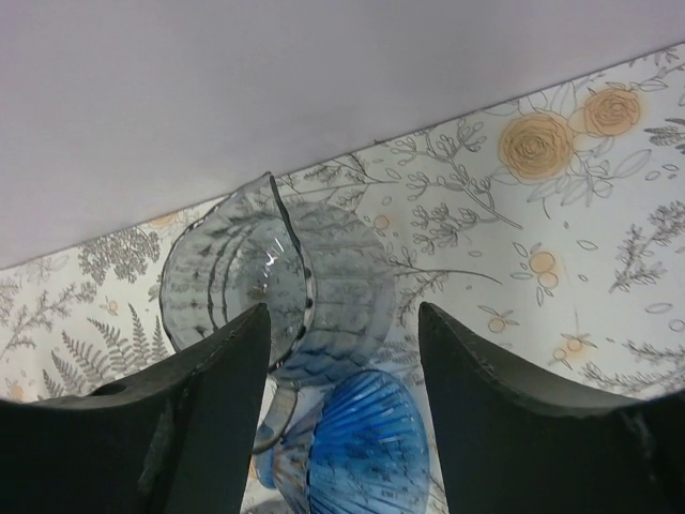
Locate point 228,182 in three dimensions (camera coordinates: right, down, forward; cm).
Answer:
(-8.0, -5.3, 28.2)

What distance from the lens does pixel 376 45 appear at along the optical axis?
174mm

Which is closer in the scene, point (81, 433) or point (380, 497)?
point (81, 433)

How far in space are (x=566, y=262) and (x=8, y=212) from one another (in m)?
0.334

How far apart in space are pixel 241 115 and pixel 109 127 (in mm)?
60

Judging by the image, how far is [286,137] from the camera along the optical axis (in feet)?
0.777

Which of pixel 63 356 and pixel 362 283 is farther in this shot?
pixel 63 356

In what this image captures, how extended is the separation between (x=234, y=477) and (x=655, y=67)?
272mm

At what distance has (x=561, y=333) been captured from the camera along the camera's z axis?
0.734 feet

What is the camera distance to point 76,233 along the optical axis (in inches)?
12.54

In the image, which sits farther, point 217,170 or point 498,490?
point 217,170

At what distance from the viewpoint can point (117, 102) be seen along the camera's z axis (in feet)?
0.575

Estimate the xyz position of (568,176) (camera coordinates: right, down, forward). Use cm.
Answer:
(12.2, -4.7, 22.9)

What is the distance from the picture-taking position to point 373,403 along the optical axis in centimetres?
23.7

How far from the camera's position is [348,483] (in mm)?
254

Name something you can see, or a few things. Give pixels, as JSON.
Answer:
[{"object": "dripper", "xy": [241, 273]}]

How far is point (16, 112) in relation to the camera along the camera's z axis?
169 mm

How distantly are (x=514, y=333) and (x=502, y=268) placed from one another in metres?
0.037
